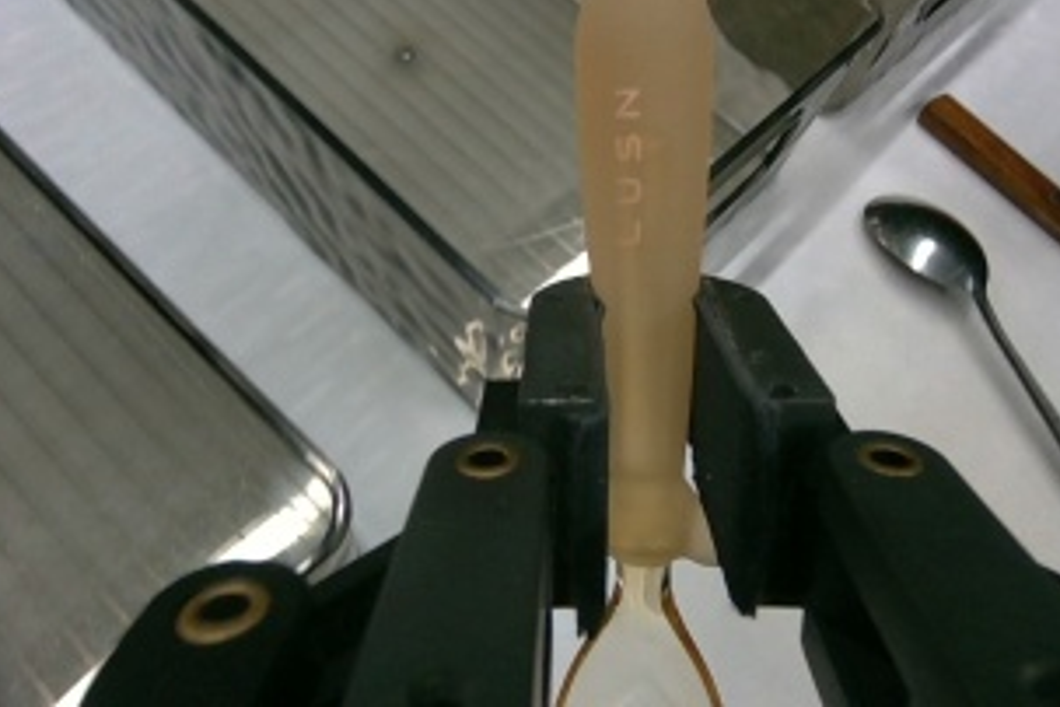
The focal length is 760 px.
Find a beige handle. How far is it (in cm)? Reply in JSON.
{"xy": [645, 33], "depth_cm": 7.8}
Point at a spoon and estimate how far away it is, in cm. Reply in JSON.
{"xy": [921, 239], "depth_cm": 27.7}
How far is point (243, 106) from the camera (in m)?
0.200
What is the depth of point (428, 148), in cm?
26.4
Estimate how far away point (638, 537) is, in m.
0.086
